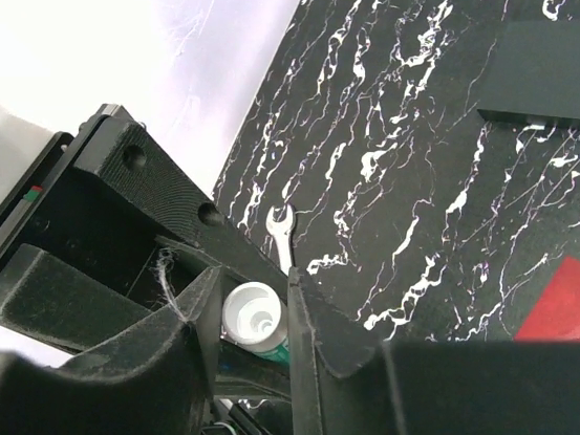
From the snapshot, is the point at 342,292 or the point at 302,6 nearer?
the point at 342,292

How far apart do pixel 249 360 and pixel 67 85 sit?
554 mm

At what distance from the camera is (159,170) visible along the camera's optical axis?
0.483 ft

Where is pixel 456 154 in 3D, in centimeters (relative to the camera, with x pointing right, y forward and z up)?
(18.2, 50.4, 6.9)

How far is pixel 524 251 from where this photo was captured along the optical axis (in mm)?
436

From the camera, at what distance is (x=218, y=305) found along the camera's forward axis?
5.22 inches

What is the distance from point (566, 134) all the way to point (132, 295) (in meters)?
0.439

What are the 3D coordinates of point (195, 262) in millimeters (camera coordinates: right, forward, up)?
(-34, 164, -16)

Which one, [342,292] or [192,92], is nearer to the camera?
[342,292]

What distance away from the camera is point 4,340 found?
0.640 meters

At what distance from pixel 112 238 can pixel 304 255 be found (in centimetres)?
44.9

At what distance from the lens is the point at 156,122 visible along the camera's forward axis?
0.685 metres

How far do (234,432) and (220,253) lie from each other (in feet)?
1.599

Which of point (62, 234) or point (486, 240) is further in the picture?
point (486, 240)

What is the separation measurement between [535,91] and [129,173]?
43.6 centimetres

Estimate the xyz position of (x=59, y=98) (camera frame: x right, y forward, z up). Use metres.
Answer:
(-0.300, 0.581, 0.155)

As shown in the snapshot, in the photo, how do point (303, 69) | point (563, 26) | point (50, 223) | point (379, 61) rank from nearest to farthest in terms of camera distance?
1. point (50, 223)
2. point (563, 26)
3. point (379, 61)
4. point (303, 69)

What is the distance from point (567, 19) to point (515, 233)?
0.227 m

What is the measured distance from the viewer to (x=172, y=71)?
67.6cm

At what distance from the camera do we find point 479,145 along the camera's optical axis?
1.608ft

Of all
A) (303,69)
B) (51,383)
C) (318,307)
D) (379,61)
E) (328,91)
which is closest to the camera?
(51,383)

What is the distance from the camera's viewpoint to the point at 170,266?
0.176 meters

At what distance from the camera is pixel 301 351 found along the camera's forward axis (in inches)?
3.66
